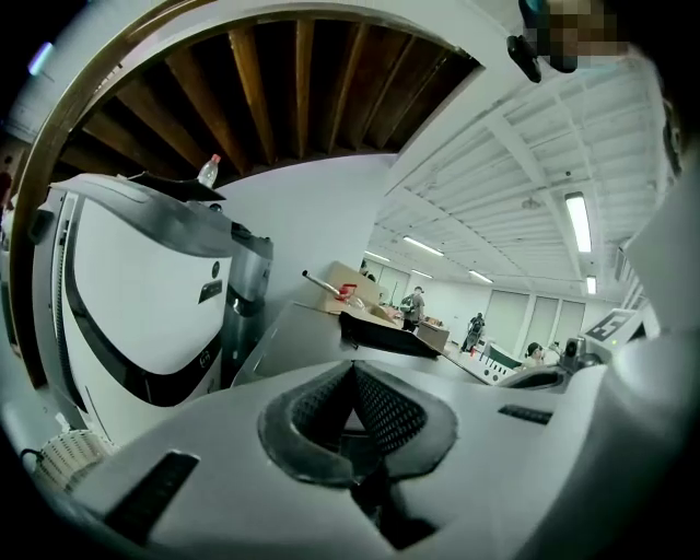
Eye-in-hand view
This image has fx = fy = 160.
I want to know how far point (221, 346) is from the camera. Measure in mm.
562 millimetres.
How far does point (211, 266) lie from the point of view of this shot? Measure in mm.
384 millimetres.
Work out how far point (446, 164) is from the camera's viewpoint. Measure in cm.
156.3 centimetres.
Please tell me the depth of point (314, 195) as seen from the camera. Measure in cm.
143.5 centimetres.
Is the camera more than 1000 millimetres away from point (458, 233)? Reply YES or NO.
YES.
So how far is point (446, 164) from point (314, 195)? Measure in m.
1.593 metres.
